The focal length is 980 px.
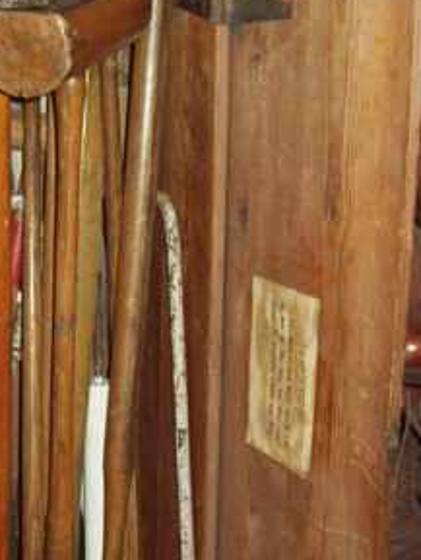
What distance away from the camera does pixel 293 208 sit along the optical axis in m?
1.24

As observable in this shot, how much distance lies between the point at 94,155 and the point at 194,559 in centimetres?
63

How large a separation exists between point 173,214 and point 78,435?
352 millimetres

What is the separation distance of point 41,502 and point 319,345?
52 centimetres

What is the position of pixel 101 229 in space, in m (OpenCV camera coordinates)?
(-0.16, -0.07, 1.45)

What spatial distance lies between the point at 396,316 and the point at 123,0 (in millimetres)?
530

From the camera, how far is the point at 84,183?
1.37 meters

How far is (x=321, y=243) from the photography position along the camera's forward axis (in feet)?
3.94

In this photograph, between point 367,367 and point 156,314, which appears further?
point 156,314

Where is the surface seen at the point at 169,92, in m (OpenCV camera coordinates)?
(-0.06, -0.27, 1.43)

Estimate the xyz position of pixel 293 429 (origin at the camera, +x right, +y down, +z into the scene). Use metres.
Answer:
(0.11, 0.20, 1.29)

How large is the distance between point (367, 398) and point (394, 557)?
0.87 metres

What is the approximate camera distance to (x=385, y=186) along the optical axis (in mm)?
1107

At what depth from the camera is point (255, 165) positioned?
4.29 feet

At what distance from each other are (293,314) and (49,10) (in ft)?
1.56

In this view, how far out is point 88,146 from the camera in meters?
1.38

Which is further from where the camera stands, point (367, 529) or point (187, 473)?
point (187, 473)

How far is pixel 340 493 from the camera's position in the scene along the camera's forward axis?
48.6 inches

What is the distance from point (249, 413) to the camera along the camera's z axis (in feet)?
4.53

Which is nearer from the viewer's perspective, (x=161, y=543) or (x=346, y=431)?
(x=346, y=431)

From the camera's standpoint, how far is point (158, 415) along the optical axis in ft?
5.09
